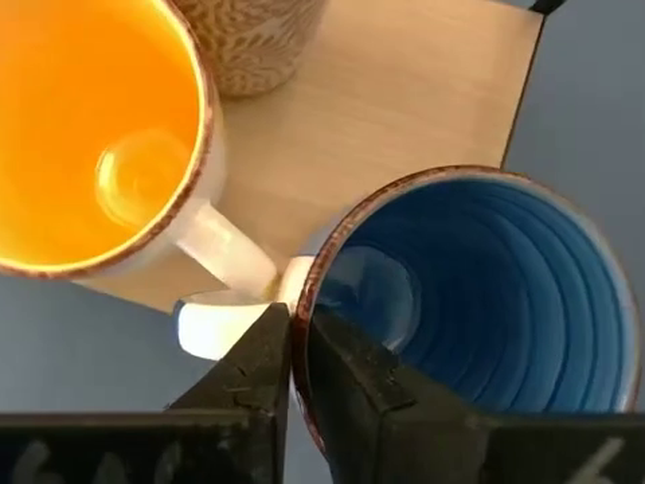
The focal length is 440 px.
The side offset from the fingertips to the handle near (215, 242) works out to 23 mm left.
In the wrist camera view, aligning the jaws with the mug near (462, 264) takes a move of 54 mm right and 4 mm up.
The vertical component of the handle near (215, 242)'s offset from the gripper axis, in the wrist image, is 13 mm up.
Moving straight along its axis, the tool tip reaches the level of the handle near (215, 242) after 24 mm.
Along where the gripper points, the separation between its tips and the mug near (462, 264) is 30 mm.
